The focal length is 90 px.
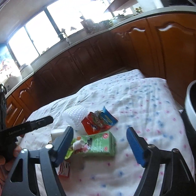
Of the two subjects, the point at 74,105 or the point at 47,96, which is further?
the point at 47,96

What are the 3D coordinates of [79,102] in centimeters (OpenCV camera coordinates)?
(-7.7, 1.7, 38.0)

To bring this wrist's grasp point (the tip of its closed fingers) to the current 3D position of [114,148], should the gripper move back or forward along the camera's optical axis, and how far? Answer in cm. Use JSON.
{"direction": "forward", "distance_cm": 4.4}

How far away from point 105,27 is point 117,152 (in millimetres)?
1923

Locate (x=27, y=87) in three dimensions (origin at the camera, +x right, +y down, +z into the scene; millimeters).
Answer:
(-986, -156, 1011)

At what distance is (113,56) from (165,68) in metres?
0.997

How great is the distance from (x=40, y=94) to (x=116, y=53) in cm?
141.4

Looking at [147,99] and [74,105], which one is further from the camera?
[74,105]

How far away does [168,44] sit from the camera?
0.400 metres

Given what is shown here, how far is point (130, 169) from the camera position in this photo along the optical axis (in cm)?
12.4

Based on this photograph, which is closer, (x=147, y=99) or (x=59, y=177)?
(x=59, y=177)

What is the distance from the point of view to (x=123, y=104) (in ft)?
0.855

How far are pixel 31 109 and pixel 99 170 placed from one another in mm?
1176

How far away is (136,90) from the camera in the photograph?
0.285 metres

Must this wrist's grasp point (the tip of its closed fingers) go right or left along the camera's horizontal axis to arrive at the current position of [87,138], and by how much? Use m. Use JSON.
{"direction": "left", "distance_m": 0.026}

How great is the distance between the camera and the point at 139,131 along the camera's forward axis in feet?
0.582

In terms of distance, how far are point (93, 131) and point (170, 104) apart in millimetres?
209

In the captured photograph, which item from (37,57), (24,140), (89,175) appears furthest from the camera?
(37,57)

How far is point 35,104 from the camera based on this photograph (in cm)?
108.4

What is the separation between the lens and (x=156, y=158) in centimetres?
5.1

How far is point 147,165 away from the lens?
49 mm

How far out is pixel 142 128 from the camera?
17.9cm

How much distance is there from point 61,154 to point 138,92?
0.268m

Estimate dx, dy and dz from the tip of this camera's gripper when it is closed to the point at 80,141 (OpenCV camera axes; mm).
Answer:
(-38, 44, 44)

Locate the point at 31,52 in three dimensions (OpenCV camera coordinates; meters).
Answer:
(-1.602, -1.131, 1.633)

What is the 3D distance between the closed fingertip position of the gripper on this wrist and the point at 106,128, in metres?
0.102

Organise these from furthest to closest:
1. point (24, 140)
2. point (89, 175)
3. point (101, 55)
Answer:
point (101, 55), point (24, 140), point (89, 175)
